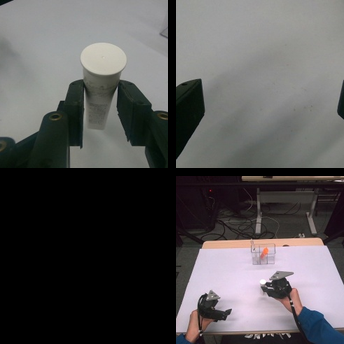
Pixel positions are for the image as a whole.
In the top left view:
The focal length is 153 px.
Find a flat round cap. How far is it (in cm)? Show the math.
Location: (103, 58)
Edges: (80, 59), (126, 59)
Size in pixels = 126 - 80 = 46 px
Physical size: about 2.5 cm
Distance = focal length * physical size / size in pixels = 153 * 2.5 / 46 = 8.3 cm
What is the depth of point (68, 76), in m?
0.232
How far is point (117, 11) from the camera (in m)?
0.326
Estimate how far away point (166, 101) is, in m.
0.197
